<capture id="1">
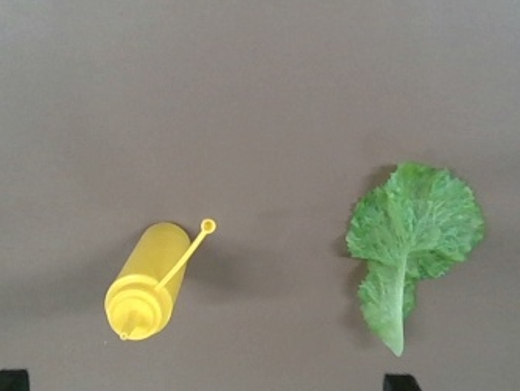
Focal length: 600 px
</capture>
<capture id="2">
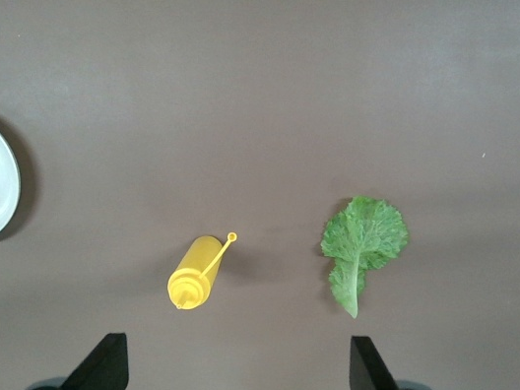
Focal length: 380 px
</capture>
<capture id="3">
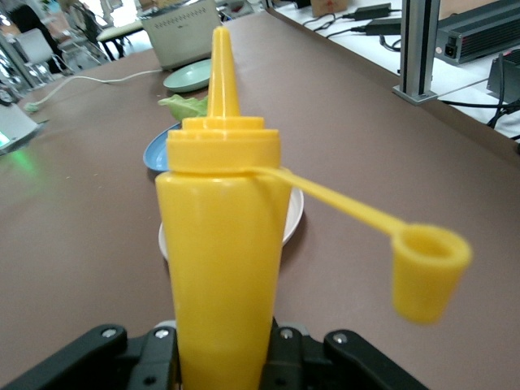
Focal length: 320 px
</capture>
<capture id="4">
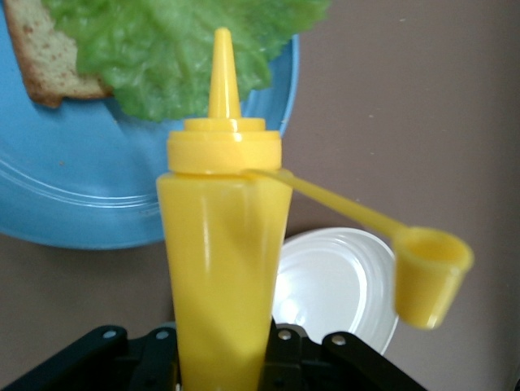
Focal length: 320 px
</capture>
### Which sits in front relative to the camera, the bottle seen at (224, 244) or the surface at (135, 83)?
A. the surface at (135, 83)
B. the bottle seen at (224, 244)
B

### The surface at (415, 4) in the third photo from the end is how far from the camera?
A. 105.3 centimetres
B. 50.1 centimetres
B

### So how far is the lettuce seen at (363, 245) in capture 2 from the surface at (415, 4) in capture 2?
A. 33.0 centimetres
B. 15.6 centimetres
A

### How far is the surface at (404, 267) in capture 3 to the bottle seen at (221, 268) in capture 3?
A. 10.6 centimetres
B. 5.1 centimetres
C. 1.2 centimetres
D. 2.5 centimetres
B

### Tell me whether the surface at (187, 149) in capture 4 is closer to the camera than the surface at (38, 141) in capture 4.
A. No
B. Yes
B

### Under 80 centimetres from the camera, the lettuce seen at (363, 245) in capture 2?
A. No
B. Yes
B

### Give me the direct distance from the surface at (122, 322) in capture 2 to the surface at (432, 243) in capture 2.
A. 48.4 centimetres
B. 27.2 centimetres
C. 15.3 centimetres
A

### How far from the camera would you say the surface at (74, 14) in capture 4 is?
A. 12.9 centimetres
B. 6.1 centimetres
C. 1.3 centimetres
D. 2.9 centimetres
A

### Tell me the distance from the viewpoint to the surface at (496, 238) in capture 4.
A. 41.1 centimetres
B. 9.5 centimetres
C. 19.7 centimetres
A

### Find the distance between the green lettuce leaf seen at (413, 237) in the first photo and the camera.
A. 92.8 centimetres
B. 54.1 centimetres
B

